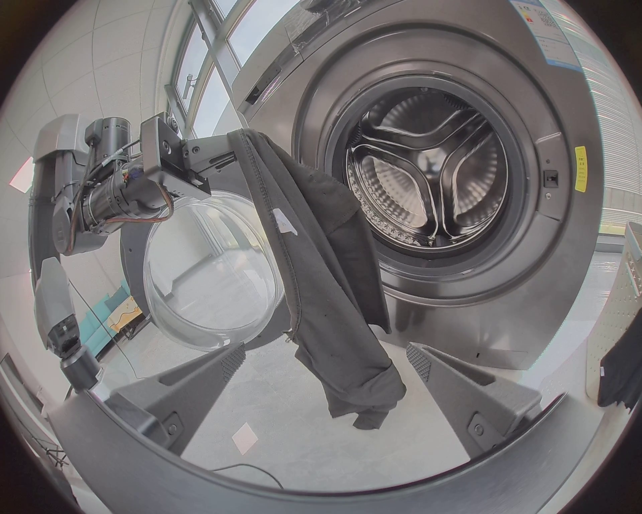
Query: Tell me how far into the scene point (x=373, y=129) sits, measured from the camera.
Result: 45.0 cm
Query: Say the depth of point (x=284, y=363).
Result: 60.6 cm
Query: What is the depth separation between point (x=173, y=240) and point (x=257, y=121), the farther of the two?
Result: 4.4 cm
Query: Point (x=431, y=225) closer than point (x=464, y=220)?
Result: No
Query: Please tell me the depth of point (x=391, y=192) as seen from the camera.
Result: 53.9 cm
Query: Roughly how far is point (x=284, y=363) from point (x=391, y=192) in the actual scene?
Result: 73.7 cm
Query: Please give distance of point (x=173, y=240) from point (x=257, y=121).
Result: 30.0 cm
